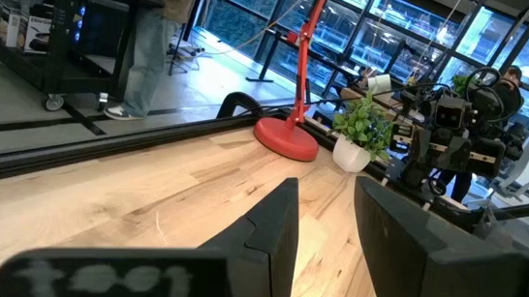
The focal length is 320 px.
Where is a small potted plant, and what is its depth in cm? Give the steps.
Pixel: (362, 127)
Opposite edges: (333, 151), (387, 120)
Size in the image = √((387 − 333)² + (151 − 120)²) = 62 px
Real size ≈ 13.7 cm
Distance = focal length × real size / size in the image = 320 × 13.7 / 62 = 70.7 cm
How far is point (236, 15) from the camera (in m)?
4.811
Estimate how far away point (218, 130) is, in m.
0.598
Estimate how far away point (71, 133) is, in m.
1.806
